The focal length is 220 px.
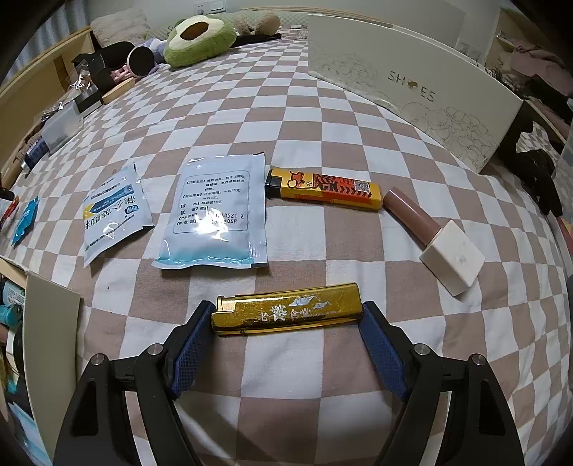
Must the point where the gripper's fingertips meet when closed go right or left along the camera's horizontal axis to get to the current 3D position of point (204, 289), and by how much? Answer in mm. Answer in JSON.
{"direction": "left", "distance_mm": 48}

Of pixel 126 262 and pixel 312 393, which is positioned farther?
pixel 126 262

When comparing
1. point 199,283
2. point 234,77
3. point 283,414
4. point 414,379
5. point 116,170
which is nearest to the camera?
point 414,379

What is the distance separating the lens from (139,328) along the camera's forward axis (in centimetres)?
10.1

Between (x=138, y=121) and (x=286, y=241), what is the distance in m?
0.285

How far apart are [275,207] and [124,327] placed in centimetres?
12.4

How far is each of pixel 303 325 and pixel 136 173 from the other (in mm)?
191

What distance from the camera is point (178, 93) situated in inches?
10.03

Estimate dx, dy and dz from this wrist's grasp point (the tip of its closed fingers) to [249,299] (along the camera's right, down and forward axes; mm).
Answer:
(-21, -10, -22)

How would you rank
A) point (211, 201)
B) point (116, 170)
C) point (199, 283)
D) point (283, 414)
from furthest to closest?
point (116, 170) > point (211, 201) > point (199, 283) > point (283, 414)

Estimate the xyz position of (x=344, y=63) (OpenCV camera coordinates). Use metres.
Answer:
(0.078, -0.258, 0.224)

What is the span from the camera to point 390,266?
0.124 m

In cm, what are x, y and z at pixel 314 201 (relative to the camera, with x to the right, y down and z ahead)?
(1.7, -3.0, 14.6)

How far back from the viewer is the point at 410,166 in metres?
0.170

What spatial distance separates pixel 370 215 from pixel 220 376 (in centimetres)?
13.3

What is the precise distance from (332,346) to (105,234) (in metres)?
0.169

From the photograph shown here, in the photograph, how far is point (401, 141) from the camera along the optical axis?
191 mm

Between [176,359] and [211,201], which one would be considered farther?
[211,201]

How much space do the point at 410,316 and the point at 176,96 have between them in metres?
0.388

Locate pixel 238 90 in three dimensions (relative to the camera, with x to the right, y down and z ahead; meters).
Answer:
(-0.069, -0.215, 0.243)

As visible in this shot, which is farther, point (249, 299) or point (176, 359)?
point (249, 299)

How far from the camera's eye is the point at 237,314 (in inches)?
4.08

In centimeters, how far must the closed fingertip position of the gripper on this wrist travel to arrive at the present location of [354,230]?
6.2

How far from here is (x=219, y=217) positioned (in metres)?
0.131

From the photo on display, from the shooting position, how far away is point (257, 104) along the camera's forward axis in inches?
8.59

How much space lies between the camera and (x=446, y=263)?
4.32 inches

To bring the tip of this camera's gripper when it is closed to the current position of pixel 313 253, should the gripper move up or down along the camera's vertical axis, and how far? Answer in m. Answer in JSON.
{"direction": "up", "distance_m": 0.032}
